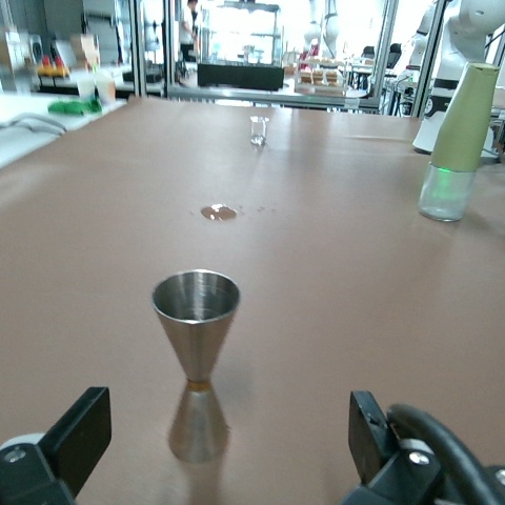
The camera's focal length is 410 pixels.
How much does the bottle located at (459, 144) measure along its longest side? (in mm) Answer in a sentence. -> In real life, the bottle located at (459, 144) is about 233 mm long.
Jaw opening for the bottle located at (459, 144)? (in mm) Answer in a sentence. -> The bottle located at (459, 144) is approximately 65 mm in width.
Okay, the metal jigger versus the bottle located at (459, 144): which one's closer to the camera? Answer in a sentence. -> The nearer to the camera, of the metal jigger and the bottle located at (459, 144), is the metal jigger.
